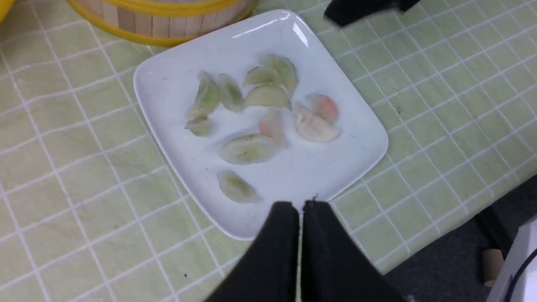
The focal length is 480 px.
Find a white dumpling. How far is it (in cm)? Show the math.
Pixel: (314, 127)
Edge pixels: (294, 116), (330, 140)
Span in pixels = sqrt((330 - 294)**2 + (140 - 116)**2) = 43 px
Physical span ~ 5.0 cm
Depth = focal length * physical span / span in pixels = 480 * 5.0 / 43 = 55.8 cm
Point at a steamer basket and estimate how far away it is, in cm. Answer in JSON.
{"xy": [149, 21], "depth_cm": 52.0}
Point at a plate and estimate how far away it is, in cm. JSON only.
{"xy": [312, 170], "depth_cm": 53.5}
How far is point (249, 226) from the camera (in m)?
0.485
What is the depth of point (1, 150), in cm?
46.4
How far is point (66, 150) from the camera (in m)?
0.479
